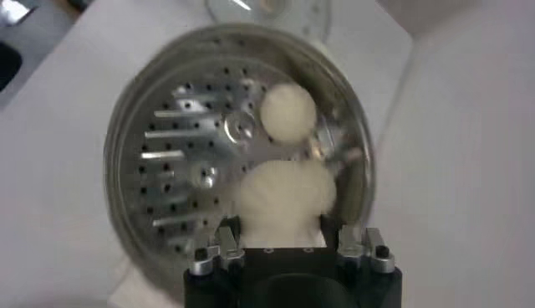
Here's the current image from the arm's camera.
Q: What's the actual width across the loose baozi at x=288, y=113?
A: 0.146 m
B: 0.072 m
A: B
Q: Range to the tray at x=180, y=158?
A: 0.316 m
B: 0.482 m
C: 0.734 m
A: A
